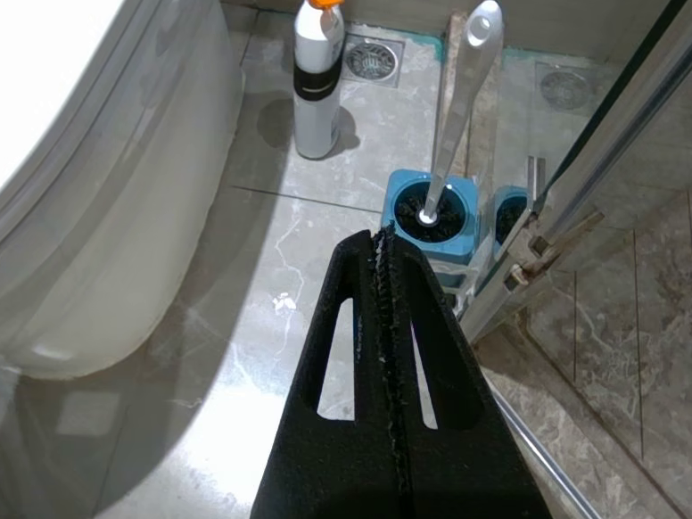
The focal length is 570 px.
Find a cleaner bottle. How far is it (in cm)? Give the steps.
Location: (318, 27)
Edge pixels: (294, 68), (341, 69)
Apparent size = sqrt((341 - 294)^2 + (69 - 68)^2) = 47 px
Actual size ≈ 5.8 cm
Distance = focal length * actual size / apparent size = 570 * 5.8 / 47 = 70.3 cm
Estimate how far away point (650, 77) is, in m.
0.286
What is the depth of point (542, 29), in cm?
87.0
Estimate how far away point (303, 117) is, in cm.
76.9
